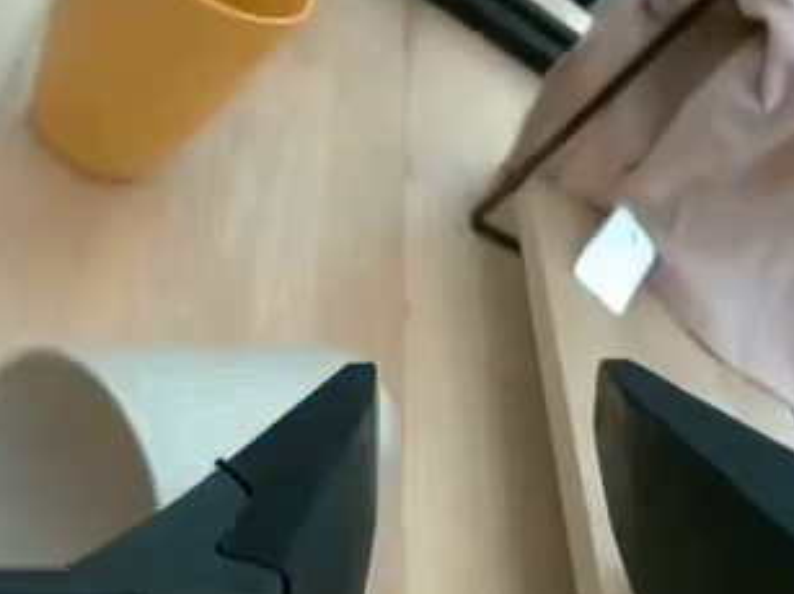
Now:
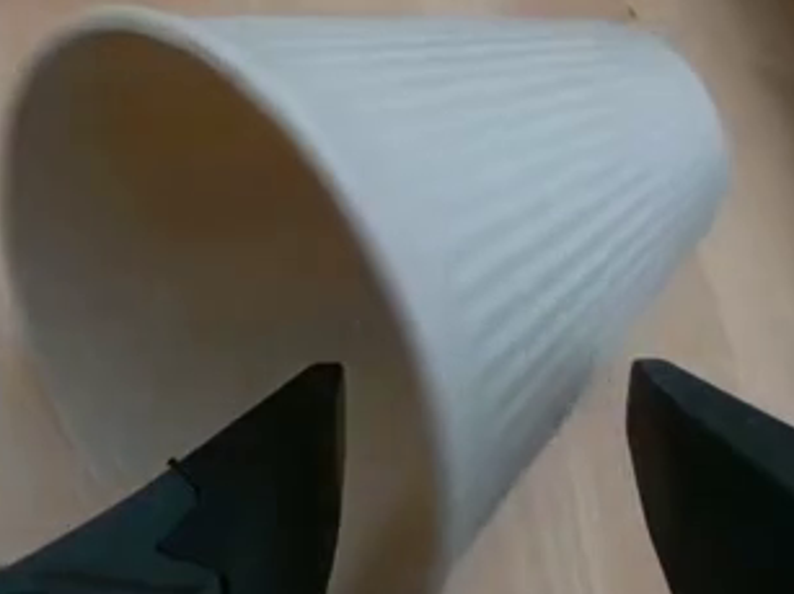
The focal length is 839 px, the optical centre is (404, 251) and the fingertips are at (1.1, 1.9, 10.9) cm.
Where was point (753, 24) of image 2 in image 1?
[496, 326]
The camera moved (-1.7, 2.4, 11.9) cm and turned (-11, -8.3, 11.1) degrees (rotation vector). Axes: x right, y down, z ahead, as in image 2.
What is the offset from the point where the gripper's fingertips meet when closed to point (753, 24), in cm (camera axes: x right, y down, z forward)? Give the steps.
Same point in image 1: (496, 326)
Lens distortion: small
Without the rotation = (496, 326) rotated by (11, 8.3, -11.1) degrees = (619, 133)
Parallax in x = 619 − 753 = -134 px
Pixels from centre = 619 − 404 = 215 px
Depth = (focal length × move right − pixels from centre × move ahead) ÷ parallax = (839 × (-1.7) − 215 × 11.9) ÷ (-134) = (-1426.3 − 2558.5) ÷ (-134) = -3984.8 ÷ (-134) = 29.7 cm
Right of the camera = (x − centre x) × depth ÷ focal length = (753 − 404) × 29.7 ÷ 839 = 12.4 cm
Down from the camera = (y − centre y) × depth ÷ focal length = (24 − 251) × 29.7 ÷ 839 = -8.0 cm
From the fingertips = (right, down, depth) − fingertips = (12.4, -8.0, 29.7) − (1.1, 1.9, 10.9) = (11.3, -9.9, 18.8) cm
If I closed now, would that point be between the fingertips? no
